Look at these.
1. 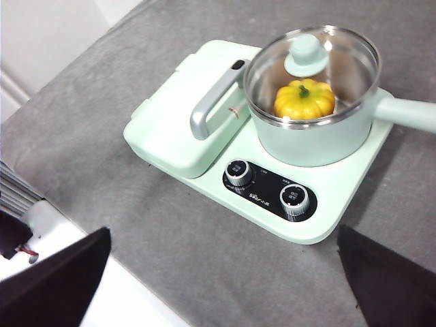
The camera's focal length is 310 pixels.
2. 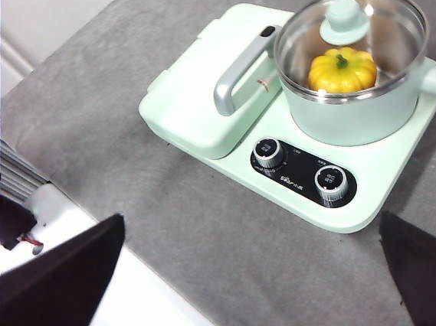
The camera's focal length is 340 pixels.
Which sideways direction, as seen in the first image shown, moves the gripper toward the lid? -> Right
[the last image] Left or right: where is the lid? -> Right
